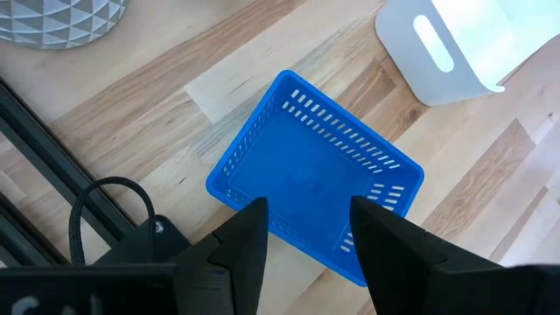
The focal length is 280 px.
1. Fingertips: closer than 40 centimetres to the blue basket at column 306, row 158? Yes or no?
yes
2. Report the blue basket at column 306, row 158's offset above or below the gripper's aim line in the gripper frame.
3.9 centimetres down
